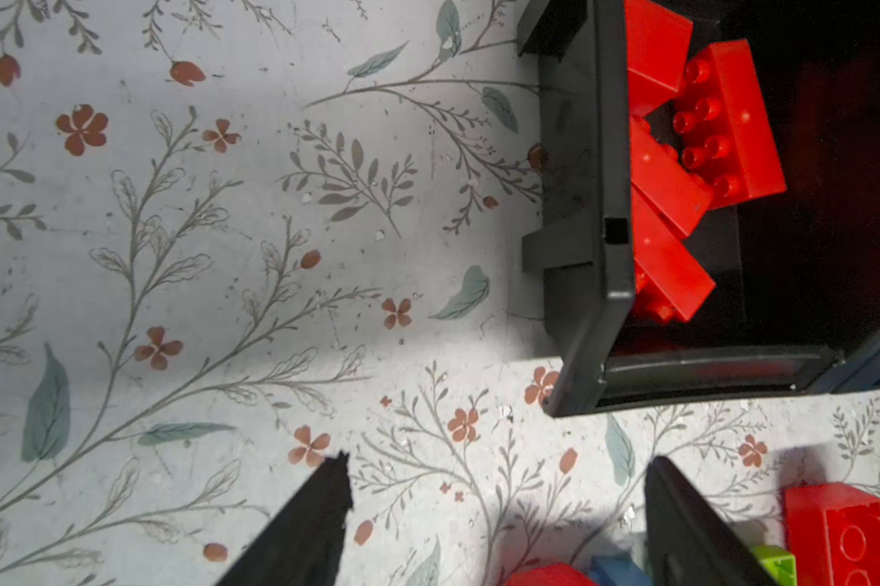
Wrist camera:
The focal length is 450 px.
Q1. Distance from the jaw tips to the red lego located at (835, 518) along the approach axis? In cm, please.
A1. 5.6

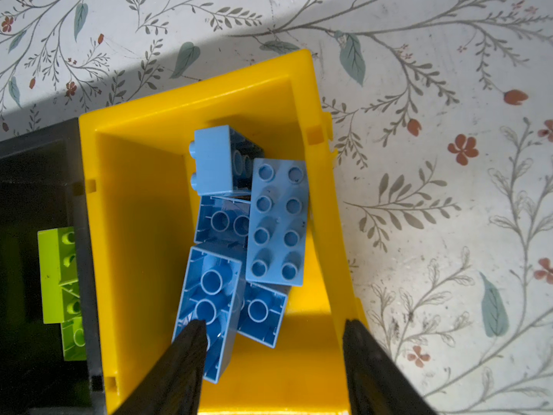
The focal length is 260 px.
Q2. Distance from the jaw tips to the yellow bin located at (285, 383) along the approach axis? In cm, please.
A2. 2.6

